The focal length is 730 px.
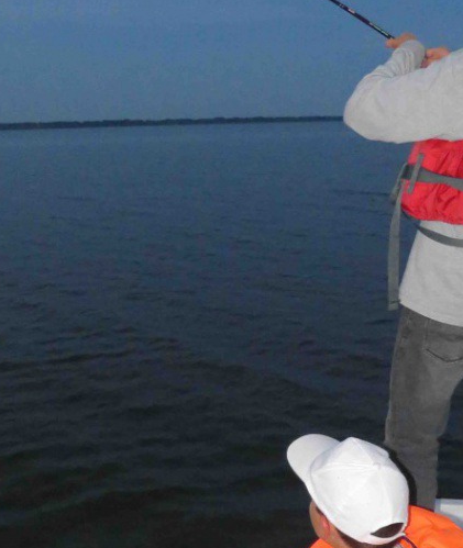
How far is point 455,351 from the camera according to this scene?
2943mm

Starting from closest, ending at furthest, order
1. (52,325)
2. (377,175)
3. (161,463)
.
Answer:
(161,463) → (52,325) → (377,175)

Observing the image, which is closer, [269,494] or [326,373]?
[269,494]

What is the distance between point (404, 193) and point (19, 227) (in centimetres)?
1795

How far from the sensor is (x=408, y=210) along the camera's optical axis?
3053 mm

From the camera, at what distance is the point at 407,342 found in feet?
9.94

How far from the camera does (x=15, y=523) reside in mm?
5779

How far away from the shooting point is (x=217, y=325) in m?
11.0

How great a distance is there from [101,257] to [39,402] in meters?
8.05

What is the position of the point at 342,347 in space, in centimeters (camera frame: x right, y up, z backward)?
(156, -106, -1035)

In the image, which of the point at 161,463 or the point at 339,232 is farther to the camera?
the point at 339,232

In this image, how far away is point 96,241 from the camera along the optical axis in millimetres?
17785

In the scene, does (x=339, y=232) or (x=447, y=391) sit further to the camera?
(x=339, y=232)

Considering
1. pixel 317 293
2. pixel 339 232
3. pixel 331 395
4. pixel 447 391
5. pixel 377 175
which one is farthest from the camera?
pixel 377 175

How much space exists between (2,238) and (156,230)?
3.96 meters

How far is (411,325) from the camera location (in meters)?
3.01

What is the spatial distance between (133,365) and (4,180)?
26966mm

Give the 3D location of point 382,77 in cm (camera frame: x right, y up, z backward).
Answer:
(55, 72, -276)

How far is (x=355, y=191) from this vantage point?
26803 millimetres

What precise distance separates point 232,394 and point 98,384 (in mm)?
1642

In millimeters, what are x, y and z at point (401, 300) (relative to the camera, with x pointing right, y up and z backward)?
(703, -114, -3065)

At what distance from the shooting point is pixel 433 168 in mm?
2996

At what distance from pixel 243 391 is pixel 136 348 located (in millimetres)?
2055
